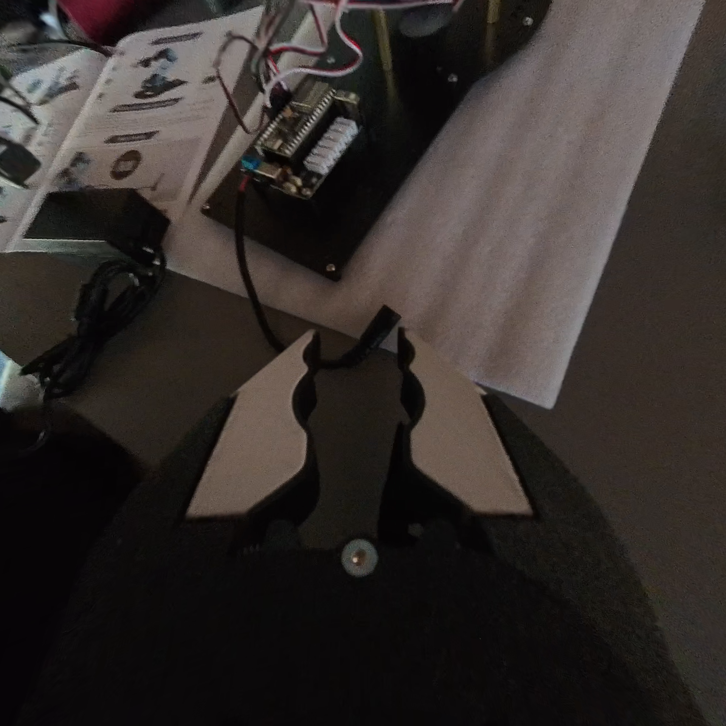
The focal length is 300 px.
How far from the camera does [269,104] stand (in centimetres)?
18.1

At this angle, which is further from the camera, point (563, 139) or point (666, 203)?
point (563, 139)

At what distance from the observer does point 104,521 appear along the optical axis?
24.3cm

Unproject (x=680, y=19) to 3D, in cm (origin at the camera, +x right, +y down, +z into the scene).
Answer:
(18.0, -19.5, 17.3)

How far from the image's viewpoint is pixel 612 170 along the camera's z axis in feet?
0.52

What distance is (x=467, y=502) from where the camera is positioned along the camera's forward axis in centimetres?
6.4

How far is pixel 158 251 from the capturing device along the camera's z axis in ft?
0.72

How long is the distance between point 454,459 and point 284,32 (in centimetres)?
40.5

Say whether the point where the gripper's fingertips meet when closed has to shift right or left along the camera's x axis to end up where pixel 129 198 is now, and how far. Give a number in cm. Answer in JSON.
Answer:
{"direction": "left", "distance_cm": 16.6}

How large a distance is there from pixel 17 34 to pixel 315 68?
99.1 cm

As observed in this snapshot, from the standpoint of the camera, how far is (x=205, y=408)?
187 mm

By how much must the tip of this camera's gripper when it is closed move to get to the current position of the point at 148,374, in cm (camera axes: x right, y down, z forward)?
(-14.5, 2.3, 5.5)

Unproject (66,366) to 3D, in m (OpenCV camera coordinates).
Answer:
(-0.210, 0.003, 0.216)

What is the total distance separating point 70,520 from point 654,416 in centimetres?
38.5

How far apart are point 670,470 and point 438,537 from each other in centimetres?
12.5

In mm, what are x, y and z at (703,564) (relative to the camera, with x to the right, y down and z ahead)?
(124, 73, 111)

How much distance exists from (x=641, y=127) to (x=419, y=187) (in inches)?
4.58

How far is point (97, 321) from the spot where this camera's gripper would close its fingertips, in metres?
0.19

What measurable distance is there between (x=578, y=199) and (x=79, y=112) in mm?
506

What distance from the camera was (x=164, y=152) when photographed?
0.28 meters

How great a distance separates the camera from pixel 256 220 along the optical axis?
0.674 ft

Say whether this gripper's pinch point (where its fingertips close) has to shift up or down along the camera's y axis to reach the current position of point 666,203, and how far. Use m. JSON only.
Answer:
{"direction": "up", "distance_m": 0.063}

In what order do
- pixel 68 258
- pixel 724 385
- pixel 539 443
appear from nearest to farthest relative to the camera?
pixel 539 443
pixel 724 385
pixel 68 258

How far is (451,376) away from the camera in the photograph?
0.10m

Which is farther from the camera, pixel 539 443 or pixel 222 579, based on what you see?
pixel 539 443

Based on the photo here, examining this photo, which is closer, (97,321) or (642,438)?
(642,438)

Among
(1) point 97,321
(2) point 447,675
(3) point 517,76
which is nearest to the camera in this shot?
(2) point 447,675
